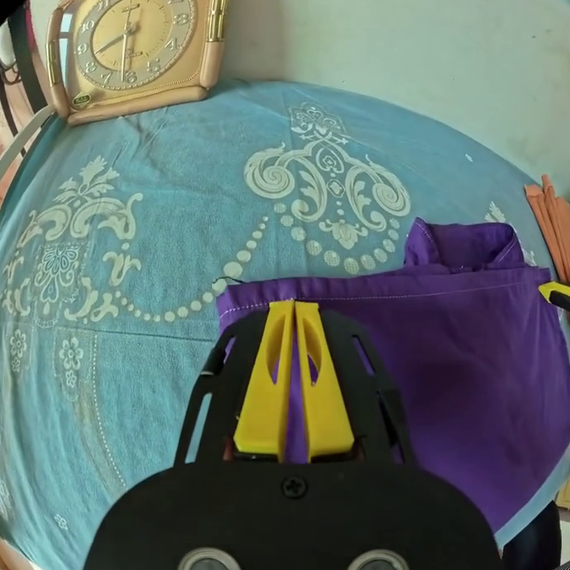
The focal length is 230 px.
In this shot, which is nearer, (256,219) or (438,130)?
(256,219)

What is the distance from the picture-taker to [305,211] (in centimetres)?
28.8

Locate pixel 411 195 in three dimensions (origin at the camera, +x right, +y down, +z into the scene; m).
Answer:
(0.202, -0.150, 0.329)

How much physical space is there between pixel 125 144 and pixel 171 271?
281mm

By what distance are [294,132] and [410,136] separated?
26.2 cm

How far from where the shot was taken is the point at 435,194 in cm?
34.1

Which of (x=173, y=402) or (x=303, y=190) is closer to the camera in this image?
(x=173, y=402)

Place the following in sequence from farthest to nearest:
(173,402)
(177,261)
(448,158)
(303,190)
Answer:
(448,158), (303,190), (177,261), (173,402)

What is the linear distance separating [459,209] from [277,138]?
13.34 inches

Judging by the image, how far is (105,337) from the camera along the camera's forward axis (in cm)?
20.4

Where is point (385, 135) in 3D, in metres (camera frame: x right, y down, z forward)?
(0.193, -0.299, 0.379)

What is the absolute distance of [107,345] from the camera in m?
0.20

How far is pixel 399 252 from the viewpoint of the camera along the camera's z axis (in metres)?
0.28

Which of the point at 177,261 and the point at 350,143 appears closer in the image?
the point at 177,261

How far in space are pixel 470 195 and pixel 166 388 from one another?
59.8 centimetres

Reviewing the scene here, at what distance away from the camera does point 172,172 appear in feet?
0.96

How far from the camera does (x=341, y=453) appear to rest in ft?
0.18

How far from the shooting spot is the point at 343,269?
0.27 metres

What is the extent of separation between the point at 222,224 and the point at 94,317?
18.6 centimetres

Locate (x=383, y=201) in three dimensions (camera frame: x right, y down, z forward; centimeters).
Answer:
(14.4, -12.6, 31.3)

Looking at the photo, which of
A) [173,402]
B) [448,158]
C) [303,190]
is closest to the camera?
[173,402]

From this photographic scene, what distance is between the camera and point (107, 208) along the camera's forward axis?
0.26 meters

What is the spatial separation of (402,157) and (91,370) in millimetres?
562
